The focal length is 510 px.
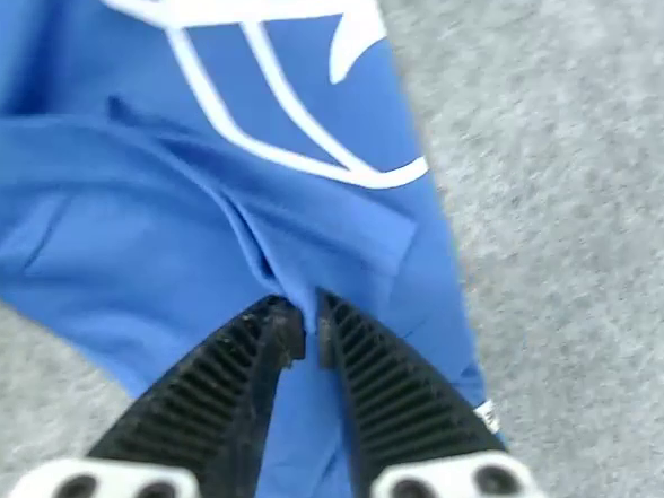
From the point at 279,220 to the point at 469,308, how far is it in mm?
82

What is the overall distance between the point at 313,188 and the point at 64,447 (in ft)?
0.43

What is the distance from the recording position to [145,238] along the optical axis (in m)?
0.16

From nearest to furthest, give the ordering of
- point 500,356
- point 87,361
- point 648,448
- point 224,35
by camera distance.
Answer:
point 224,35, point 87,361, point 500,356, point 648,448

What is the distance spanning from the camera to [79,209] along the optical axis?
0.500 ft

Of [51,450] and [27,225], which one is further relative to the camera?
[51,450]

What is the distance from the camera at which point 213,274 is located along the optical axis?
0.16m

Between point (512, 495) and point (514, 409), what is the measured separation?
0.15m

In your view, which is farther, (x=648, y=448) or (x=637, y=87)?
(x=648, y=448)

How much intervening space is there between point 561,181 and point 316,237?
0.09 m

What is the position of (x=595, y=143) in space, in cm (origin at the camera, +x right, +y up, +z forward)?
(9.1, 3.6, 18.0)

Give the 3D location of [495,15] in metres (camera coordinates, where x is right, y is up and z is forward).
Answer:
(0.051, 0.073, 0.163)

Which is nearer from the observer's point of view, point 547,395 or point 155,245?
point 155,245

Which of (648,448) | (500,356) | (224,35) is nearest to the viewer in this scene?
(224,35)

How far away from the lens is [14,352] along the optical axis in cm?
17.1

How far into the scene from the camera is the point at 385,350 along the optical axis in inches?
4.34

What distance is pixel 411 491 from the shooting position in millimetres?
76

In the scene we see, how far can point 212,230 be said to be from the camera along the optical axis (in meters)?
0.16

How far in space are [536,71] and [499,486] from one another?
0.452 feet

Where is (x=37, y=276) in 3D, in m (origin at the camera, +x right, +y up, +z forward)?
(-0.089, -0.008, 0.154)

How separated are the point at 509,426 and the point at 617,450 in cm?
5.4

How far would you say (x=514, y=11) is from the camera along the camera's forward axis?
0.16 meters

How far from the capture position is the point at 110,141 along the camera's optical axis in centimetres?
14.8
